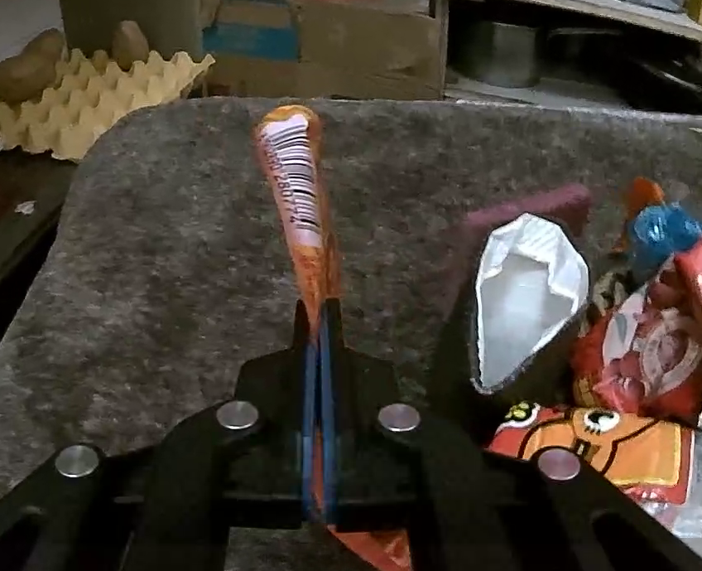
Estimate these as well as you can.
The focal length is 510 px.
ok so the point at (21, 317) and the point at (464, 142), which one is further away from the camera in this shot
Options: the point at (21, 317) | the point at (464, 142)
the point at (464, 142)

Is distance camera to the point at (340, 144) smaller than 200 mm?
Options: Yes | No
No

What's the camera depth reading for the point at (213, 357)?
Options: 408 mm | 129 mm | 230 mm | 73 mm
230 mm

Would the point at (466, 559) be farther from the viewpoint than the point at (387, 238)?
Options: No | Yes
No

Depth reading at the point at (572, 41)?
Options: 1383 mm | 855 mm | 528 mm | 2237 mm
855 mm

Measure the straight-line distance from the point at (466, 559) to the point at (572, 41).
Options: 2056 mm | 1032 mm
1032 mm

